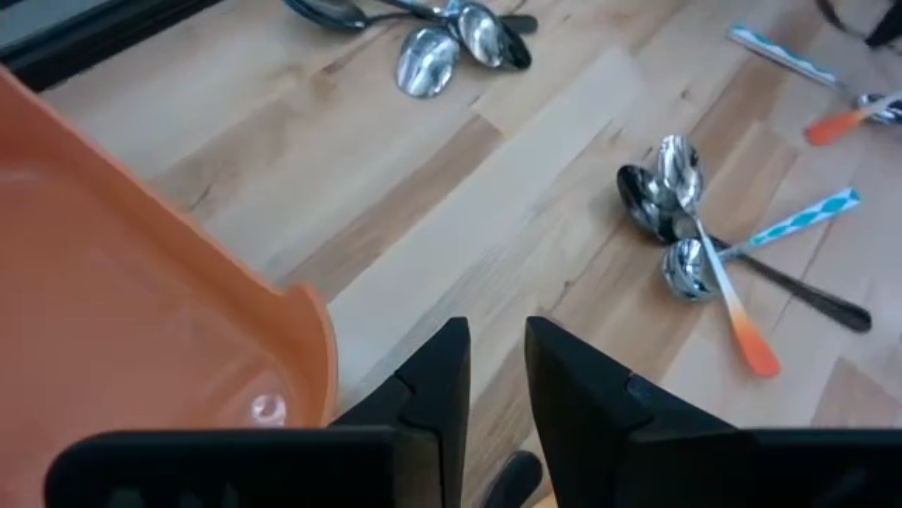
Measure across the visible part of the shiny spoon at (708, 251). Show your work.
Physical span ≈ 16.6 cm
Opposite edges: (664, 139), (756, 373)
Span in pixels = sqrt((756 - 664)^2 + (373 - 139)^2) = 251 px
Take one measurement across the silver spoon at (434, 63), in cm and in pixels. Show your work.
Physical span ≈ 4.1 cm
Opposite edges: (401, 56), (454, 68)
Span in pixels = sqrt((454 - 401)^2 + (68 - 56)^2) = 54 px
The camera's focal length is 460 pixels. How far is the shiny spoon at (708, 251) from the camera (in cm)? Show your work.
Distance = focal length * physical span / span in pixels = 460 * 16.6 / 251 = 30.4 cm
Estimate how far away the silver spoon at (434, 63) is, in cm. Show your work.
Distance = focal length * physical span / span in pixels = 460 * 4.1 / 54 = 34.9 cm
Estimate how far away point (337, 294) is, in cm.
26.4
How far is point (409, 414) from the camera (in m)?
0.06
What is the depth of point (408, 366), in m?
0.08
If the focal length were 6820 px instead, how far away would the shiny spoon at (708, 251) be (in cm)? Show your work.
Distance = focal length * physical span / span in pixels = 6820 * 16.6 / 251 = 451.0 cm
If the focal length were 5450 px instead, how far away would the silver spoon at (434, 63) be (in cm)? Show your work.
Distance = focal length * physical span / span in pixels = 5450 * 4.1 / 54 = 413.8 cm
